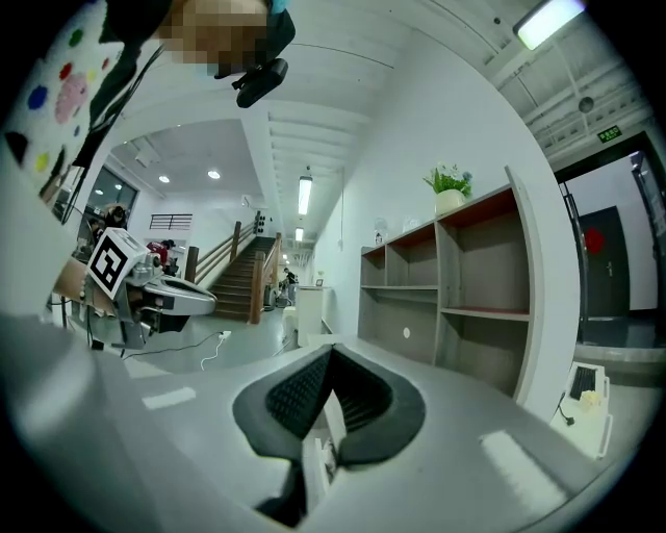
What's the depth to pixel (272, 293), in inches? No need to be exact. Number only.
155

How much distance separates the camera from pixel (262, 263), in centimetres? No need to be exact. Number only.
276

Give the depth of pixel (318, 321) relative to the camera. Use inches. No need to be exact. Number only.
74

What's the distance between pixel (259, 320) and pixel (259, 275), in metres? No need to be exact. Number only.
0.86

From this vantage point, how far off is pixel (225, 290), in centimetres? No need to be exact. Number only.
305

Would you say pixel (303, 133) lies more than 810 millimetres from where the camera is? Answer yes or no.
Yes.

